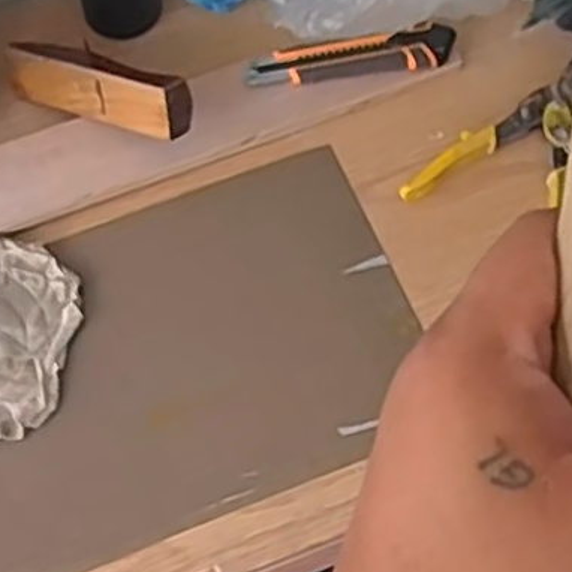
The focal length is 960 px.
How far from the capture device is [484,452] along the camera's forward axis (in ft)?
0.68

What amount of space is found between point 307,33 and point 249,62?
0.06 m

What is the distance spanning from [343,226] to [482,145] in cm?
14.7

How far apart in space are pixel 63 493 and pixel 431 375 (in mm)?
592

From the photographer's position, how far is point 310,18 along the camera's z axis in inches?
34.25

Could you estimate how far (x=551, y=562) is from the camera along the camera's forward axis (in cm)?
19.7

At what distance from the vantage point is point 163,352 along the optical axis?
0.81 metres

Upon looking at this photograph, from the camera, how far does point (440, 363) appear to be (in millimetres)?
225

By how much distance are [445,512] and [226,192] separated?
687 mm

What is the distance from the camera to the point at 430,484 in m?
0.21

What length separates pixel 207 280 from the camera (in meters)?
0.84

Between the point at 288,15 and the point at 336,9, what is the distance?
50 millimetres

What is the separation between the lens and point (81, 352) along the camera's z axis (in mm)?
806

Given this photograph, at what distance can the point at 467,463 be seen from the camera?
0.21 meters

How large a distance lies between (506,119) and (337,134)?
156 millimetres

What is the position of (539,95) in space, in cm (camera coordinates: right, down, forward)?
(23.5, -17.6, 90.4)

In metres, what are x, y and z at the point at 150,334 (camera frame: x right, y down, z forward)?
(-0.116, 0.042, 0.814)

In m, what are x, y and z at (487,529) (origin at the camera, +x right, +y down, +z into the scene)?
(0.043, 0.052, 0.203)
